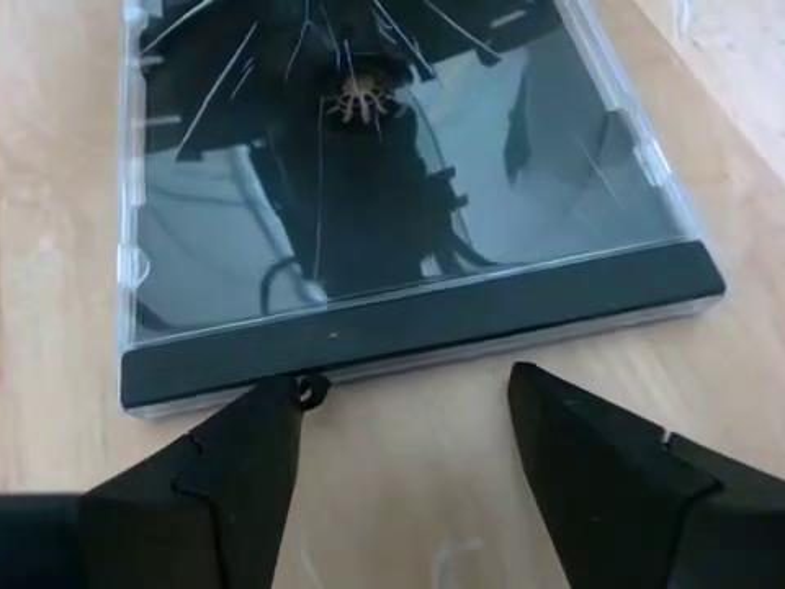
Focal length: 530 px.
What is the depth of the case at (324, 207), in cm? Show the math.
Real size ≈ 13.6 cm
Opposite edges: (120, 207), (690, 207)
Apparent size = 690 − 120 = 570 px
Distance = focal length × real size ÷ apparent size = 530 × 13.6 ÷ 570 = 12.6 cm
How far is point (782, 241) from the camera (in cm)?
12.5
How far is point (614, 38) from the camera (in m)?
0.151
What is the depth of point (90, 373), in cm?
12.1
